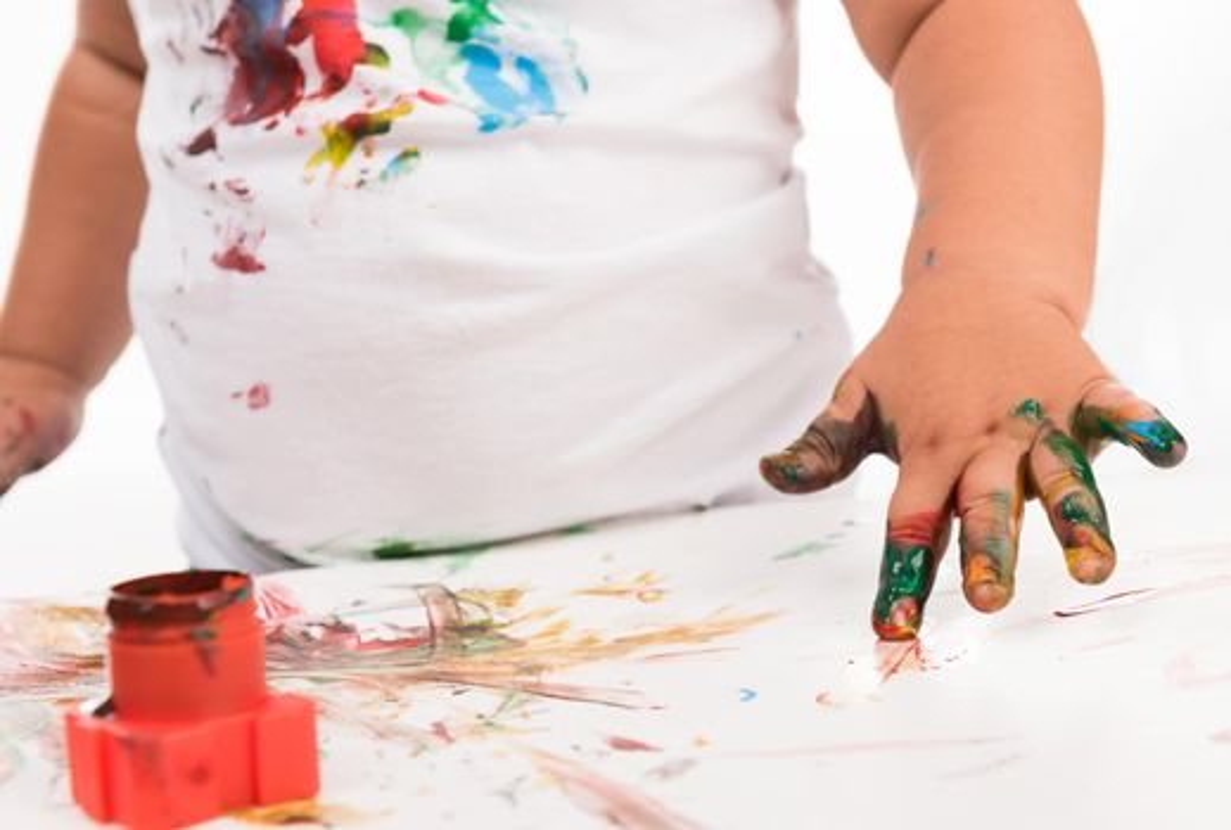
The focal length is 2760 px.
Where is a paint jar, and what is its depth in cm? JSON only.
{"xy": [186, 646], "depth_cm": 53.3}
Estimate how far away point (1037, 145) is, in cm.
75.5
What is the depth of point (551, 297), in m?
0.793
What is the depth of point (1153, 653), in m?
0.598
